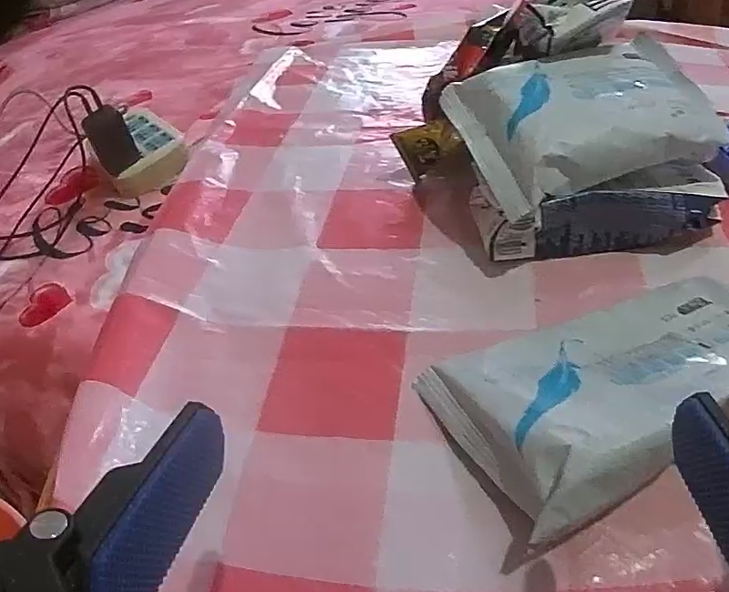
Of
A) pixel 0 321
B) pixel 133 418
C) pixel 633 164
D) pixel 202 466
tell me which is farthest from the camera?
pixel 0 321

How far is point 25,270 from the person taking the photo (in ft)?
1.58

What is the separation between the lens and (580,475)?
0.14 metres

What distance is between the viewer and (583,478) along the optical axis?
0.476 feet

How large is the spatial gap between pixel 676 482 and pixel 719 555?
3.2cm

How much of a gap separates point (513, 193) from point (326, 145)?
0.18 metres

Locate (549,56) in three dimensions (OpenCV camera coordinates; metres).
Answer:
(0.097, -0.128, 0.267)

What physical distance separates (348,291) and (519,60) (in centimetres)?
15.2

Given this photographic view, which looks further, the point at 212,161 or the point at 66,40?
the point at 66,40

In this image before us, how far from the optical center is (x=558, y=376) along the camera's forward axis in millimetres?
185

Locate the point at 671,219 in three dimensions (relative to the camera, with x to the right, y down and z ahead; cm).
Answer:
(14.7, -3.6, 23.8)

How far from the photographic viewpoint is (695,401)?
0.10m

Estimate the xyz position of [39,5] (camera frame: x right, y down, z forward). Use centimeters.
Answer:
(-120.5, -97.6, 155.0)

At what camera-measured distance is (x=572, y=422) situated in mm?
159

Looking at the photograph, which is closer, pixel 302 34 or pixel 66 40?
pixel 302 34

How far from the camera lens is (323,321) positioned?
0.831 ft

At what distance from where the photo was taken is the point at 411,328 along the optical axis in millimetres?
243

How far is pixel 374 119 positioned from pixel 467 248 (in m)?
0.17

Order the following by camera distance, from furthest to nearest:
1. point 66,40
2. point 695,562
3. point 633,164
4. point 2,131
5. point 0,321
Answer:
point 66,40 → point 2,131 → point 0,321 → point 633,164 → point 695,562

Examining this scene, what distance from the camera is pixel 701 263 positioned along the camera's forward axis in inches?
9.54

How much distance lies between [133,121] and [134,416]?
55.8 cm

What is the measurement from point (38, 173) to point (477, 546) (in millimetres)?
743

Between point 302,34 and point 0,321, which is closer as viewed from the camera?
point 0,321
